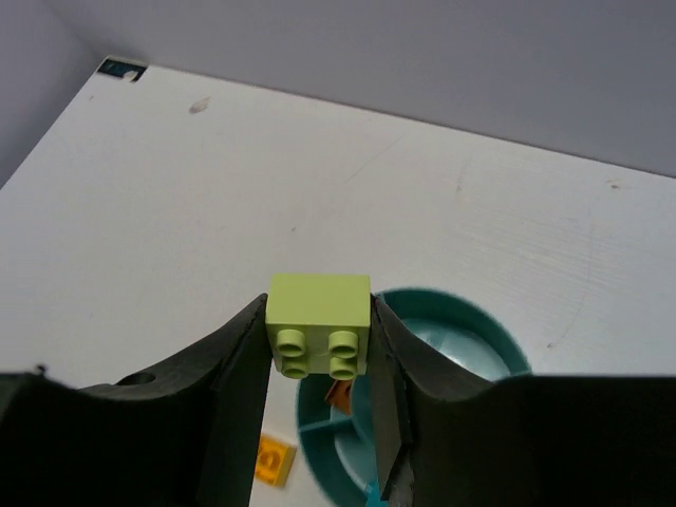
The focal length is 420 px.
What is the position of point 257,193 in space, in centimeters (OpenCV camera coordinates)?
(-9.4, -7.6, 47.9)

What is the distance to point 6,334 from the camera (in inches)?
19.90

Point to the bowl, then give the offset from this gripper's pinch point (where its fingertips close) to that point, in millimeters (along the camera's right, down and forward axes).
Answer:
(481,317), offset (99, 21, 120)

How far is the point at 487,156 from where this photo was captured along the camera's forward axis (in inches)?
16.23

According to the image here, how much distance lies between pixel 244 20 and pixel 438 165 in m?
0.267

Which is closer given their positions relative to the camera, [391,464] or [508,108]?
[391,464]

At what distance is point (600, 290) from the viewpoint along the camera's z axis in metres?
0.333

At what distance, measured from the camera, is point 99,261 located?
50.9 centimetres

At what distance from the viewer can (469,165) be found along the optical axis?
41.4 centimetres

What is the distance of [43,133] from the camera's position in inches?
27.46

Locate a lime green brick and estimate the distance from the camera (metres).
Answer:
(319, 322), 0.121 metres

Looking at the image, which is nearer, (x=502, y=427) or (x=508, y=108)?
(x=502, y=427)

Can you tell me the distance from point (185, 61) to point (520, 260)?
53.4 centimetres

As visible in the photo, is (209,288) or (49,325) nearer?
(209,288)

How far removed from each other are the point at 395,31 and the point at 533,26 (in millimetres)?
117

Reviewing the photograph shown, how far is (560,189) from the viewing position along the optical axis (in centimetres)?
37.7

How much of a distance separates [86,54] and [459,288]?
75.3cm

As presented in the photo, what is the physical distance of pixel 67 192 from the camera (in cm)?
58.4

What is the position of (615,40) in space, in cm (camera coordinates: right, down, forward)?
(18.9, -14.9, 27.8)
